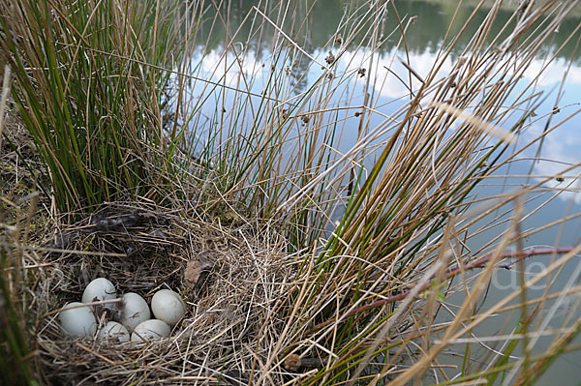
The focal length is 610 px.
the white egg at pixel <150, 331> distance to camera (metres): 0.85
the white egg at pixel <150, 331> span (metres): 0.05
